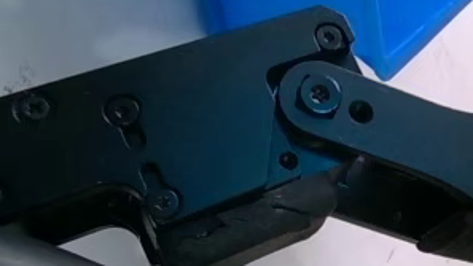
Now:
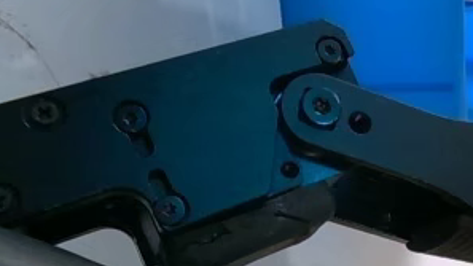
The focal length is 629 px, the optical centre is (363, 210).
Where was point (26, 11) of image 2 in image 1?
out of view
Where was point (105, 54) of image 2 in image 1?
out of view
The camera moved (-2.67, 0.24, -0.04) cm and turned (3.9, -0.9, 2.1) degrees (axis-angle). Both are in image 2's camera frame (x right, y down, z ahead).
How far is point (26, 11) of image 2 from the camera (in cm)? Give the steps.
Same point in image 1: out of view, so can't triangulate
Depth by eye ≈ 13.8 cm
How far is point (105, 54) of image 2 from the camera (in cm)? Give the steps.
Same point in image 1: out of view, so can't triangulate
Depth by eye ≈ 15.8 cm
